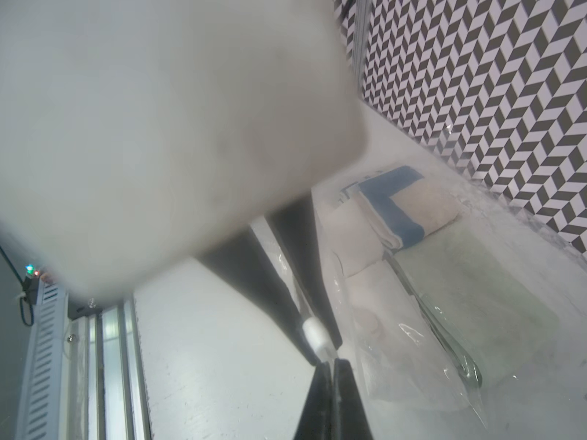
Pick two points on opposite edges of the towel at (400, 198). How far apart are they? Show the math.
Physical size ≈ 16.9 cm
Opposite edges: (381, 174), (428, 234)
Size in pixels = √((428 − 381)² + (234 − 174)²) = 76 px
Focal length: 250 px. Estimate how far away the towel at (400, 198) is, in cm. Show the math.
Depth = focal length × physical size / size in pixels = 250 × 16.9 / 76 = 55.6 cm
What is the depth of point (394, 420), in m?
0.300
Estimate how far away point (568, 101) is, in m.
0.384
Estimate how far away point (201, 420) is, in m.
0.294
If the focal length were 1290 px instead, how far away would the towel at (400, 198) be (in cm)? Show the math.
Depth = focal length × physical size / size in pixels = 1290 × 16.9 / 76 = 286.9 cm
